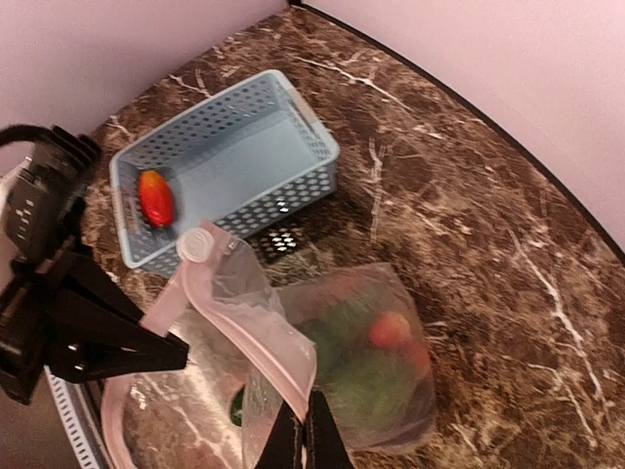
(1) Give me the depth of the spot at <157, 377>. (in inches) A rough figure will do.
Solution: 15 in
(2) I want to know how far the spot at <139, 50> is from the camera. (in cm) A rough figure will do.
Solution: 59 cm
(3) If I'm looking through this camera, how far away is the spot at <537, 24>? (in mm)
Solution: 293 mm
